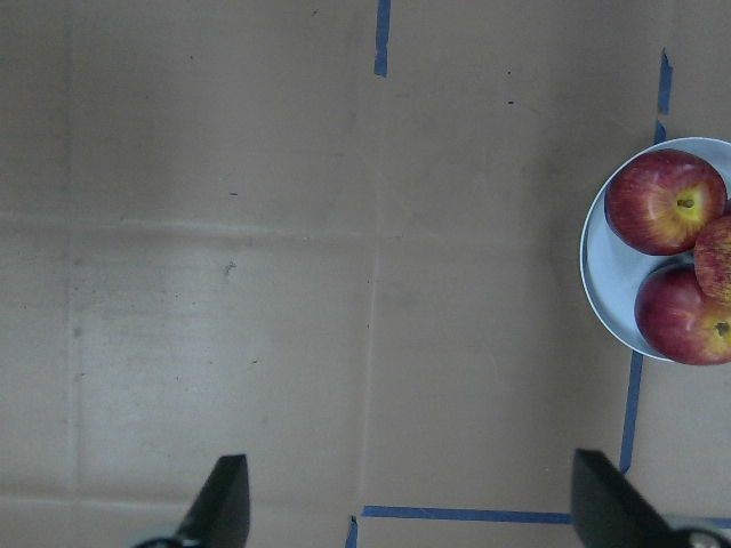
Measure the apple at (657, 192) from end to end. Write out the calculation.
Actual size: about 6.7 cm
Endpoints: (628, 164), (697, 232)
Size in pixels = sqrt((697 - 628)^2 + (232 - 164)^2) = 97 px
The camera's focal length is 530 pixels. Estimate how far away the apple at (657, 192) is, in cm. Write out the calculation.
Depth = focal length * actual size / size in pixels = 530 * 6.7 / 97 = 36.6 cm
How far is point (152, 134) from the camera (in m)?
0.426
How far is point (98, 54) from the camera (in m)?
0.419
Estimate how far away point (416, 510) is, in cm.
46.4
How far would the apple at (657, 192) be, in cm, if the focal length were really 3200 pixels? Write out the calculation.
Depth = focal length * actual size / size in pixels = 3200 * 6.7 / 97 = 221.0 cm
